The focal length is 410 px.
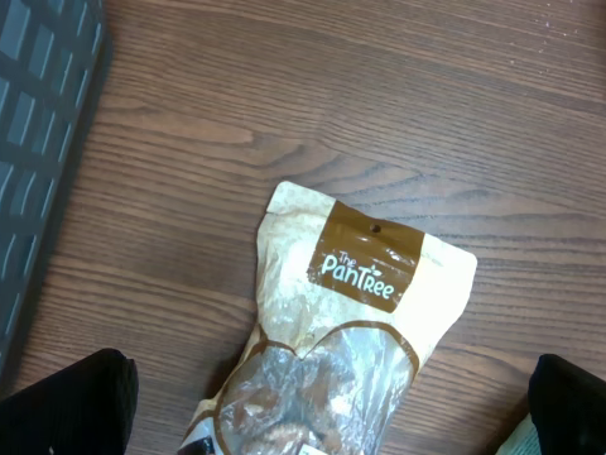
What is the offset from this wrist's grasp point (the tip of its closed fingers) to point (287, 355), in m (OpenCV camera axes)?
(-0.014, 0.050, 0.176)

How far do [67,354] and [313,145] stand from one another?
0.234 metres

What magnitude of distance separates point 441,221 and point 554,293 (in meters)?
0.106

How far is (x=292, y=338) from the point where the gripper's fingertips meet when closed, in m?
0.180

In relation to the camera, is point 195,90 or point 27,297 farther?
point 195,90

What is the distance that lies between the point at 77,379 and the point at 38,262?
234 millimetres

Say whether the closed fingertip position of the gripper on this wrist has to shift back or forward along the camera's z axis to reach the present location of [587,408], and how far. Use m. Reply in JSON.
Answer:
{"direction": "back", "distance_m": 0.022}

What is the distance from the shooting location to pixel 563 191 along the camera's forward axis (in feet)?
1.025

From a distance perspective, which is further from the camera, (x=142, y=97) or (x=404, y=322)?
(x=142, y=97)

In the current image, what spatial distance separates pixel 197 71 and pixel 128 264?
0.503 ft

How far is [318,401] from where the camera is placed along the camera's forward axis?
0.269m

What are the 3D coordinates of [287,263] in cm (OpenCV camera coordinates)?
(-1.0, 2.4, 27.6)

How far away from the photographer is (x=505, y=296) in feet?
1.005

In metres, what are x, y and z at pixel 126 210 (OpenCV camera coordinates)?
(-0.129, -0.012, 0.308)

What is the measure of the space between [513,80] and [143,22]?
0.960 ft

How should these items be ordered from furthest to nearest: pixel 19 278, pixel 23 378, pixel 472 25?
pixel 472 25
pixel 23 378
pixel 19 278

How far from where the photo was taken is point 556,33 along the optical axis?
12.64 inches

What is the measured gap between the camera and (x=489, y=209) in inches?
12.24

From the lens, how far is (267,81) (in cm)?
31.6

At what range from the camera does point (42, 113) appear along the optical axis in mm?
230

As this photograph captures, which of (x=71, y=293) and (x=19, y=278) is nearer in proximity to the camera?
(x=19, y=278)

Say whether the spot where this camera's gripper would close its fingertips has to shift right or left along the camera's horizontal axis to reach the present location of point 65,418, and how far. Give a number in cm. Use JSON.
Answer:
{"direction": "left", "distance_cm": 4.8}

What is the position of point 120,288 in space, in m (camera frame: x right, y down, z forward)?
(-0.132, 0.044, 0.304)

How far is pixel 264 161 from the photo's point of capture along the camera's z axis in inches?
12.27

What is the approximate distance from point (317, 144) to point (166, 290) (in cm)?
15.5

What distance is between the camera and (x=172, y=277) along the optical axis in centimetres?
30.5

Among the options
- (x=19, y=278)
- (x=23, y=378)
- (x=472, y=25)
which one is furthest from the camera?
(x=472, y=25)
